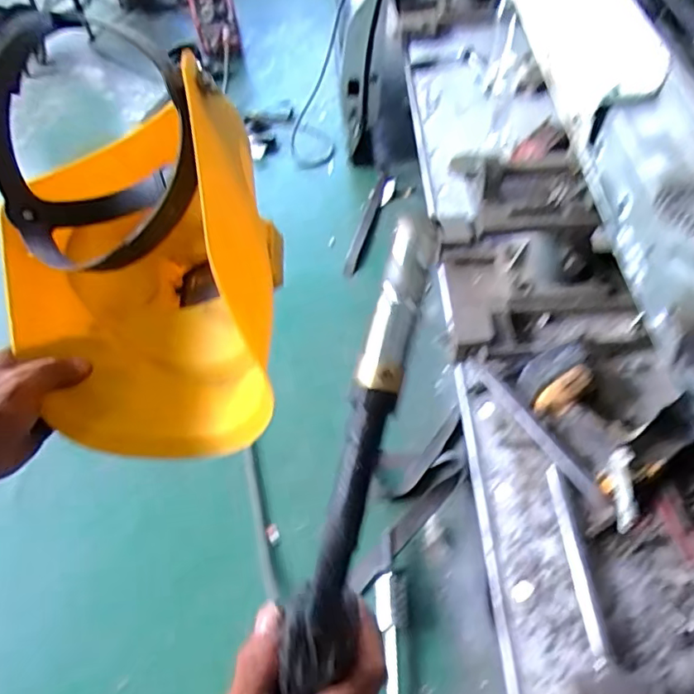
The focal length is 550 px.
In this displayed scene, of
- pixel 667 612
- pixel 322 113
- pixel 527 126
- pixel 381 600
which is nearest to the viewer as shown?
pixel 667 612

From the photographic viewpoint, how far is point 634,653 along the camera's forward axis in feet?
2.42

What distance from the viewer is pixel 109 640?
4.432ft

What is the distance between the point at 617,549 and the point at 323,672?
70.4 centimetres

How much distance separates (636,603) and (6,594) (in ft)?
4.72

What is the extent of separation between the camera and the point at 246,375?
0.51m

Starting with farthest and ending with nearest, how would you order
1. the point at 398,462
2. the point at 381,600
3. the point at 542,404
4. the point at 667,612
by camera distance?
the point at 398,462 > the point at 381,600 > the point at 542,404 > the point at 667,612

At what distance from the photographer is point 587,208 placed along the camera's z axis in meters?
0.87

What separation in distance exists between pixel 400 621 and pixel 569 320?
2.477 ft

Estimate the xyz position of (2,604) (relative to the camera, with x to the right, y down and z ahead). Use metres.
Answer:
(-0.861, 0.643, 1.395)

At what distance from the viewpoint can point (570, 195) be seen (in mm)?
880

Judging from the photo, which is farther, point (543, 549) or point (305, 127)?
point (305, 127)

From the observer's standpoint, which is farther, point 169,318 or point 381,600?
point 381,600

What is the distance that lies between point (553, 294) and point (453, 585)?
73.3cm

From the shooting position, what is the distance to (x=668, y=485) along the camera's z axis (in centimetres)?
85.7

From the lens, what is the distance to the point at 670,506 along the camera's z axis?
0.83 m

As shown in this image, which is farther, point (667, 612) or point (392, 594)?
point (392, 594)

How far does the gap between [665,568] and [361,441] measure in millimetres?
751

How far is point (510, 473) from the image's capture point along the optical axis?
2.943 ft

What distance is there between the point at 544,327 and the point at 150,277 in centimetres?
77.6

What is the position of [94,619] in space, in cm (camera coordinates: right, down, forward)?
(-62.5, 67.4, 138.1)

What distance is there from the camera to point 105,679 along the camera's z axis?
1303mm

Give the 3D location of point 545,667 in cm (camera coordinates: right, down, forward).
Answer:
(26.4, 42.5, 73.7)
